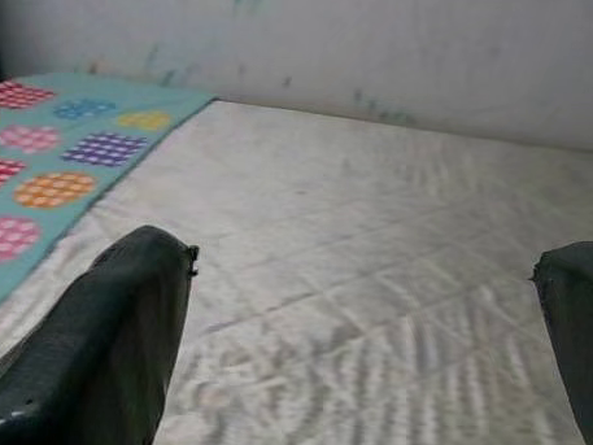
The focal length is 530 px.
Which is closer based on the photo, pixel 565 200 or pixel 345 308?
pixel 345 308

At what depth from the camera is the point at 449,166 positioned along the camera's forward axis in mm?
1113

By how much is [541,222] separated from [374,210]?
30.4 centimetres

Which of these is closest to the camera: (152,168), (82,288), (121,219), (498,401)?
(82,288)

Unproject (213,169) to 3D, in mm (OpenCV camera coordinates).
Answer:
(-156, -100, 1019)

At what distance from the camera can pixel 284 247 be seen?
0.807m

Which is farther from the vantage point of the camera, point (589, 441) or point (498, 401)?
point (498, 401)

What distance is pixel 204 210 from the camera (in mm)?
889

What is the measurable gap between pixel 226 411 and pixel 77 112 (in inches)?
34.40

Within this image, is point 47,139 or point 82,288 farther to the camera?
point 47,139

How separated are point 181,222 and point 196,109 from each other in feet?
1.621

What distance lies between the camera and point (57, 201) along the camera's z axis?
883 millimetres

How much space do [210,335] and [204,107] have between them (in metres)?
0.789

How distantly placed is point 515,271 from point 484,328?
162mm

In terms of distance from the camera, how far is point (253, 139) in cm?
115.5

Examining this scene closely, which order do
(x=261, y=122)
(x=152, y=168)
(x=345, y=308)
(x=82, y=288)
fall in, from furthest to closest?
(x=261, y=122), (x=152, y=168), (x=345, y=308), (x=82, y=288)

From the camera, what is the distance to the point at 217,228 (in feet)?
2.768

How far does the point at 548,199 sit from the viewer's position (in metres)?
1.012

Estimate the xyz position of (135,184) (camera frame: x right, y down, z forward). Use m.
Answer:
(-0.281, -0.065, 0.952)

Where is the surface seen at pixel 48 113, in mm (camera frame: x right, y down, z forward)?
(-528, -232, 1170)

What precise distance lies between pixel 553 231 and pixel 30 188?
0.893m

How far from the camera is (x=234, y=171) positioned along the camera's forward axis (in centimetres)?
101.4

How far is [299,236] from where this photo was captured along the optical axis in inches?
32.85
